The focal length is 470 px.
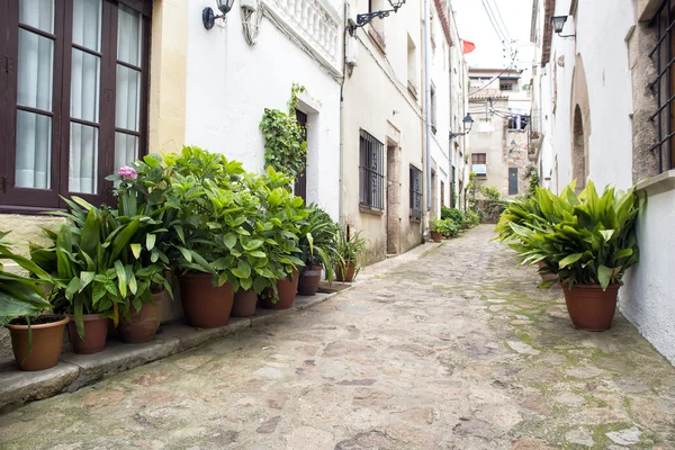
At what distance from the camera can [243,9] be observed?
4.31 meters

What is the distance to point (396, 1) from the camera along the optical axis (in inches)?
292

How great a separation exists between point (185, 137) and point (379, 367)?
89.4 inches

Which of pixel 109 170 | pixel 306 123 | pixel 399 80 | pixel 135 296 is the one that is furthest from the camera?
pixel 399 80

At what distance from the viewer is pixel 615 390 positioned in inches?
97.3

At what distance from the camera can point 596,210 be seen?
11.2ft

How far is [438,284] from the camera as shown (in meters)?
6.14

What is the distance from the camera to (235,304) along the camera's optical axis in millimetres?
3850

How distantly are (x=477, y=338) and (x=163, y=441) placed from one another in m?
2.42

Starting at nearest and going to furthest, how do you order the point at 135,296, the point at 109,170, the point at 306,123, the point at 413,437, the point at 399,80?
1. the point at 413,437
2. the point at 135,296
3. the point at 109,170
4. the point at 306,123
5. the point at 399,80

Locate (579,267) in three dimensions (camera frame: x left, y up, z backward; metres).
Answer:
(-1.81, -0.31, -3.48)

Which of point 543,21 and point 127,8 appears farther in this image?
point 543,21

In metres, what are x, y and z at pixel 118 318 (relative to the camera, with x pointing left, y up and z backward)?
(1.30, -0.56, -2.77)

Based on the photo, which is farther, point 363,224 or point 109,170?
point 363,224

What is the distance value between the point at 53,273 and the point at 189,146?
1.26m

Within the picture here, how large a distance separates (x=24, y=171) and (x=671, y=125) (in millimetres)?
4103

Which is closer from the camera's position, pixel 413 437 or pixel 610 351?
pixel 413 437

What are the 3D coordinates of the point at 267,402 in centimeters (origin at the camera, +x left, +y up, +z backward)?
(35, -89, -236)

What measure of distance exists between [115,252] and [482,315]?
3112 mm

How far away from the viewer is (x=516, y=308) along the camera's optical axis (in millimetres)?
4500

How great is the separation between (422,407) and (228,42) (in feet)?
11.3

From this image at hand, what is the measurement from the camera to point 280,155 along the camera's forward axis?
483 centimetres

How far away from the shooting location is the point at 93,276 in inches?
100
